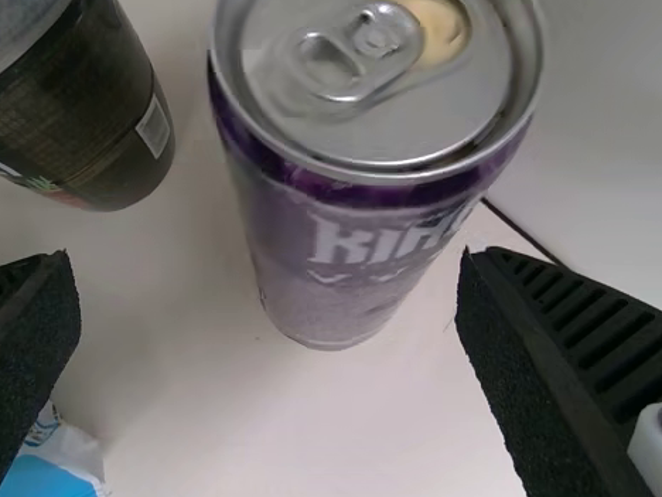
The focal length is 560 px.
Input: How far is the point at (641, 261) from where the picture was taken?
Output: Roughly 9.2 in.
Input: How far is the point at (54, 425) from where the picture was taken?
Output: Roughly 7.8 in.
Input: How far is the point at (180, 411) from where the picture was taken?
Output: Roughly 8.8 in.
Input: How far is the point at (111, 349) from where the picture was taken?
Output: Roughly 8.9 in.
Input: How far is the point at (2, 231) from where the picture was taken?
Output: Roughly 9.2 in.
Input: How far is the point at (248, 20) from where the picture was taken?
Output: Roughly 3.5 in.
